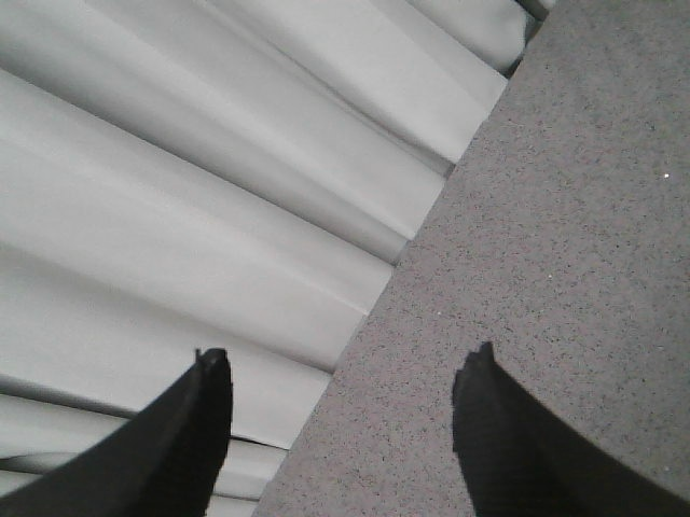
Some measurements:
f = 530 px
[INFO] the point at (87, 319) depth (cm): 50.7
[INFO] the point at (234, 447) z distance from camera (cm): 61.0
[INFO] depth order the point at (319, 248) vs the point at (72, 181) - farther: point at (319, 248)
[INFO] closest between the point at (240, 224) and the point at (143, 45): point at (143, 45)
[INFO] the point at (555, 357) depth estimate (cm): 47.6
